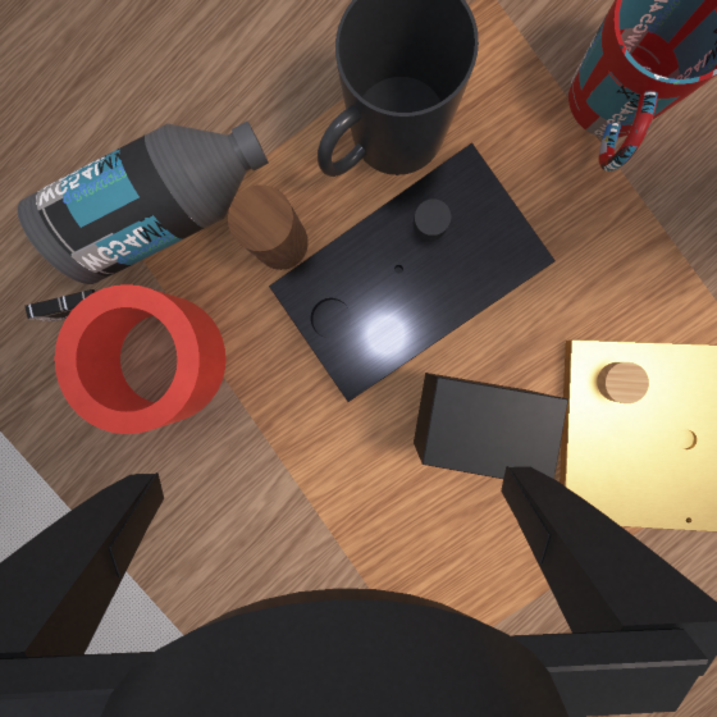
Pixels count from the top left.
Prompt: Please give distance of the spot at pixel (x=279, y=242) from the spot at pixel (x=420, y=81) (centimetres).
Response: around 18 cm

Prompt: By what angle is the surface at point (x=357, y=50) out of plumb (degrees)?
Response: around 3°

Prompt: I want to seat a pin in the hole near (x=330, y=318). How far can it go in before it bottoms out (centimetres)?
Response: around 1 cm

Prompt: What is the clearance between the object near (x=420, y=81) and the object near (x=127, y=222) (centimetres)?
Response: around 4 cm

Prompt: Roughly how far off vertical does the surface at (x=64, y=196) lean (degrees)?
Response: around 80°

